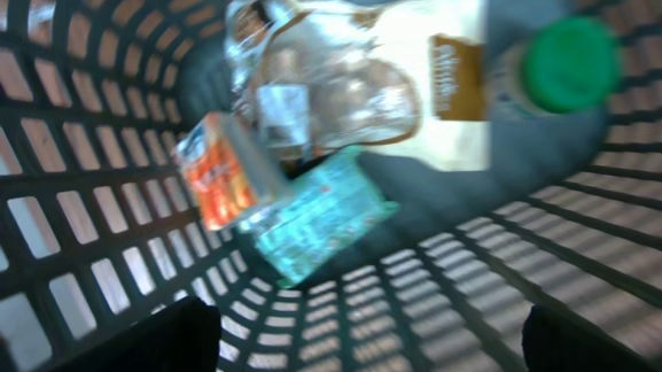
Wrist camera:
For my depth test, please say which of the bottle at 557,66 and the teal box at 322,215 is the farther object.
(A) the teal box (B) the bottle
(A) the teal box
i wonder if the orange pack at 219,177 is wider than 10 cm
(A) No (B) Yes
(A) No
